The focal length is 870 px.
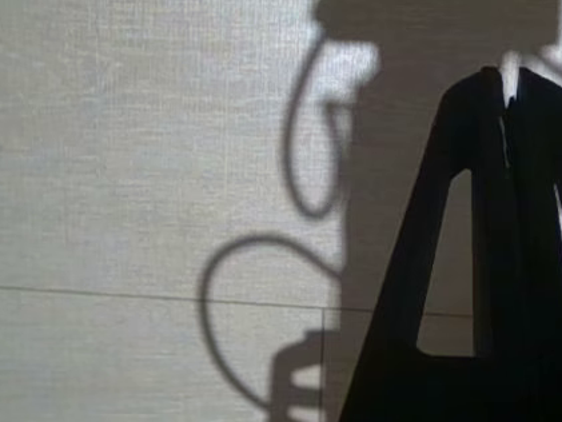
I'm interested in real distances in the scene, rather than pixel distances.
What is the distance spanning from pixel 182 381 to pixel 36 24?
0.234 m

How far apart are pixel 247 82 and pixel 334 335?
6.48 inches

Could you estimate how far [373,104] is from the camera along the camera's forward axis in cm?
50.0

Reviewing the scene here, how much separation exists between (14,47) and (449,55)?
0.821ft

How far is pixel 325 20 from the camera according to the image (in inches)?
19.30

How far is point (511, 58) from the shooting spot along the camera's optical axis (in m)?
0.478

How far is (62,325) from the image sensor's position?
0.579 m

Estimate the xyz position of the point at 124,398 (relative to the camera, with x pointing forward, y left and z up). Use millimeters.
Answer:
(588, 95, -117)

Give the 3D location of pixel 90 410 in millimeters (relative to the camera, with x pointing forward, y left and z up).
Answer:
(595, 117, -125)

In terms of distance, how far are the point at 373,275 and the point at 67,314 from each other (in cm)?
19.2

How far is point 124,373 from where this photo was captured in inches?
22.91

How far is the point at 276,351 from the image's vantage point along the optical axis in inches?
22.00

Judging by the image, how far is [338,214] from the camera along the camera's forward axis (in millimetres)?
523

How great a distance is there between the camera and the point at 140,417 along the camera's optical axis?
23.25 inches

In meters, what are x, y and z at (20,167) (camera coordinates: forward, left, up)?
(0.549, 0.151, 0.027)

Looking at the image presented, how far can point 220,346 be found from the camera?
56.4cm
